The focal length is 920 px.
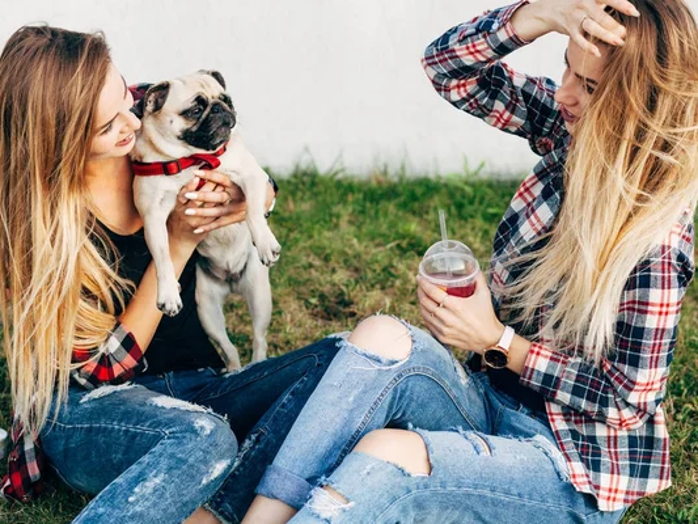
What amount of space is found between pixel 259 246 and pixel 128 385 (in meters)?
0.58

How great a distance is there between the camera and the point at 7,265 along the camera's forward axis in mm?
2606

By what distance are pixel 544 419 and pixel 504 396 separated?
0.51ft

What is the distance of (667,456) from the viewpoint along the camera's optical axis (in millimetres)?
2329

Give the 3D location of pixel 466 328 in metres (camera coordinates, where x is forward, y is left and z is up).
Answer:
(2.34, -0.30, -0.17)

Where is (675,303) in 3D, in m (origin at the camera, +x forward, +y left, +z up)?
(2.16, -0.76, -0.10)

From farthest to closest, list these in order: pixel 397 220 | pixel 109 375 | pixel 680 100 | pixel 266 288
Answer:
pixel 397 220, pixel 266 288, pixel 109 375, pixel 680 100

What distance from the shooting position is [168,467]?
2.27 meters

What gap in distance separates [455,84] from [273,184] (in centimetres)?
72

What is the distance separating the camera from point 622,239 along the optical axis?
7.15 feet

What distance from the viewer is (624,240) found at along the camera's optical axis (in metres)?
2.17

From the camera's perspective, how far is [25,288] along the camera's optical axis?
2566 mm

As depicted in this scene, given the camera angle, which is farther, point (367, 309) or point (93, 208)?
point (367, 309)

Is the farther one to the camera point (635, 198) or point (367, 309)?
point (367, 309)

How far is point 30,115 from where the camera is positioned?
94.8 inches

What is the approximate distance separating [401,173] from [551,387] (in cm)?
280

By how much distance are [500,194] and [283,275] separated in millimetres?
1313

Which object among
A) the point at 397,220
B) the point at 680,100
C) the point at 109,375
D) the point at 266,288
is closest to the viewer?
the point at 680,100

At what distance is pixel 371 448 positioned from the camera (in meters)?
2.11

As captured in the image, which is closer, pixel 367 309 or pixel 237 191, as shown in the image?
pixel 237 191

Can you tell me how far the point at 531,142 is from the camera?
2.88 m

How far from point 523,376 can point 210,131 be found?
1173 millimetres

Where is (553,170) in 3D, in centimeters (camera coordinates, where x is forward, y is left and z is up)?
(254, -56, 25)
